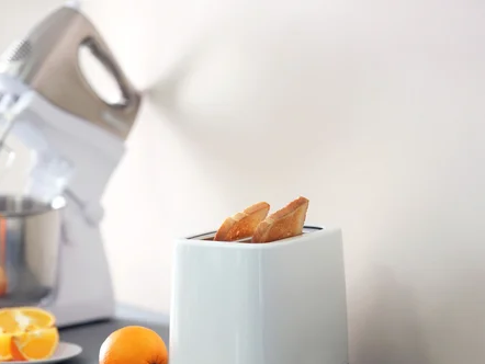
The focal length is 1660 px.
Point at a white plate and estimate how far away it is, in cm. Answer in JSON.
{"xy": [55, 359], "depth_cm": 201.7}
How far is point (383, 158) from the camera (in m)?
1.95
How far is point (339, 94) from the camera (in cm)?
201.9
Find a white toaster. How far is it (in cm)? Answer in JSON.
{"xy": [257, 316], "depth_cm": 179.4}
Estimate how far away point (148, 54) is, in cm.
241.6
